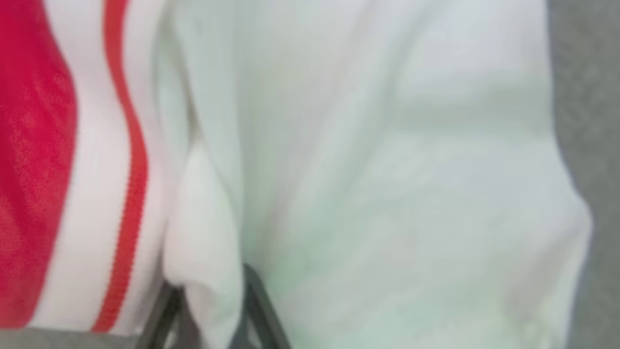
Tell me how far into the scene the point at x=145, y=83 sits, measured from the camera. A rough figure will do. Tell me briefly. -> Roughly 9 centimeters from the viewpoint.
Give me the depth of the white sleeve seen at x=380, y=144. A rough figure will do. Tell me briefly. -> Roughly 10 centimeters from the viewpoint.
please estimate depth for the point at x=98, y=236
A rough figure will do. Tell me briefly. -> Depth: 9 centimeters.
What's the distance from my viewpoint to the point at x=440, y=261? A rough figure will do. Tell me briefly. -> I'd say 10 centimeters.
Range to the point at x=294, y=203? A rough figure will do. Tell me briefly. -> 10 centimeters, roughly.
